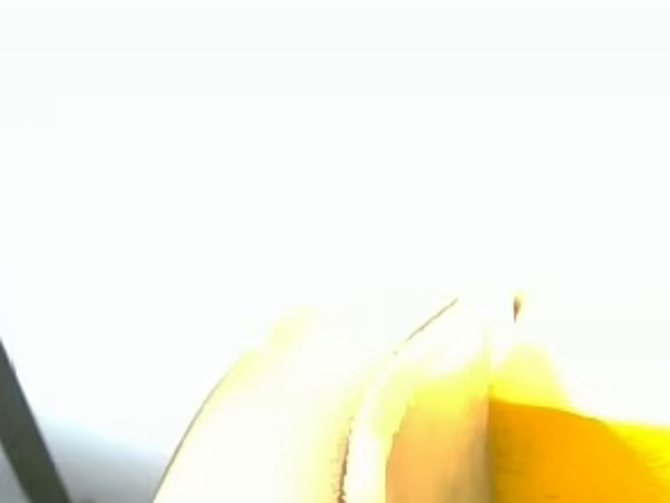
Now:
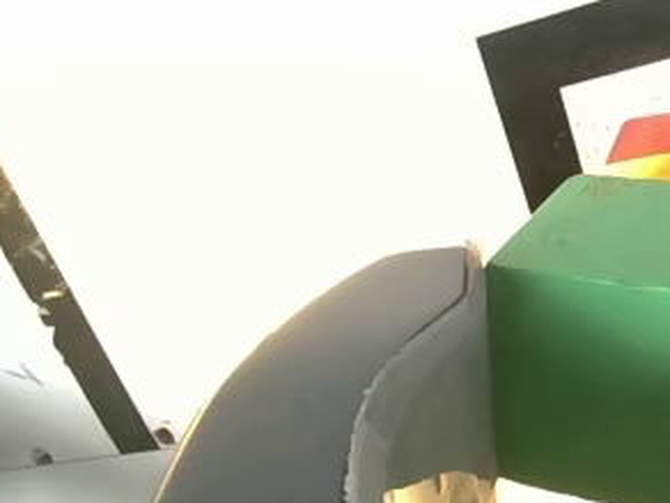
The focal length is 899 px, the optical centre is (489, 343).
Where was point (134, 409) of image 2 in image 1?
[56, 477]
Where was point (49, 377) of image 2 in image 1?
out of view
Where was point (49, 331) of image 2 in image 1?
out of view
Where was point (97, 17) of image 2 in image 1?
[105, 145]
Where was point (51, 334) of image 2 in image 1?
out of view
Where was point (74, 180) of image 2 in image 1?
[40, 275]
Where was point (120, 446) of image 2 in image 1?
out of view
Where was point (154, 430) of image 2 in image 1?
[76, 500]
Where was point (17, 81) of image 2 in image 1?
out of view
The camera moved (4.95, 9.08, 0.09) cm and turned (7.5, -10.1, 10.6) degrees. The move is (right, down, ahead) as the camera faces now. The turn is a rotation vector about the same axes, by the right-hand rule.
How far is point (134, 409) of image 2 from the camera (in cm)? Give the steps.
Same point in image 1: (56, 477)
Lens distortion: small
Without the rotation = (56, 477) rotated by (-7.5, 10.1, -10.6) degrees = (267, 649)
Parallax in y = 649 − 409 = 240 px
Pixels from centre = 649 − 343 = 306 px
Depth = (focal length × move down − pixels from centre × move ahead) ÷ parallax = (899 × 9.08 − 306 × 0.09) ÷ 240 = (8162.92 − 27.54) ÷ 240 = 8135.38 ÷ 240 = 33.9 cm
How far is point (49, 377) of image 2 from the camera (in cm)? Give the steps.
Same point in image 1: out of view, so can't triangulate
Depth ≈ 33.8 cm
